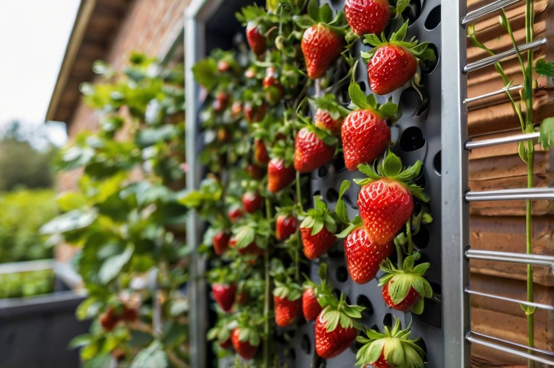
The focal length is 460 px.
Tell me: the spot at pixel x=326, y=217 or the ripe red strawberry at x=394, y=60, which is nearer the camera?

ripe red strawberry at x=394, y=60

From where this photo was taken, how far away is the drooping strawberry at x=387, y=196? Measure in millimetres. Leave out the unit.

248

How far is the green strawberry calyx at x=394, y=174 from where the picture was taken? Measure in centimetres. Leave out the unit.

26

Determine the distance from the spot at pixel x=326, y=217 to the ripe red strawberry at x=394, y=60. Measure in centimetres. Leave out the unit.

11

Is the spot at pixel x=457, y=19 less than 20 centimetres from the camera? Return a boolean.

False

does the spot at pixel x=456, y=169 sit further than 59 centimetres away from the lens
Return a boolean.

False

